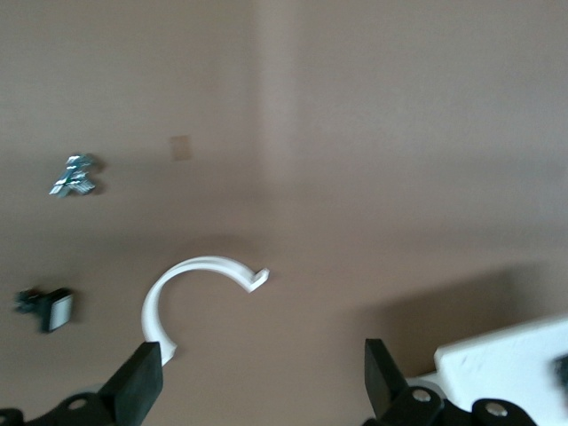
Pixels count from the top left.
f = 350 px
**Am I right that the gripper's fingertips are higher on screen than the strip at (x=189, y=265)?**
no

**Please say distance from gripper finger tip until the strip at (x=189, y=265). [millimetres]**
296

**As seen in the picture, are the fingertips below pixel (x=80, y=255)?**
yes

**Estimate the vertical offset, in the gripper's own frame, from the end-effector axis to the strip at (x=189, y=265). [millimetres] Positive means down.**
24

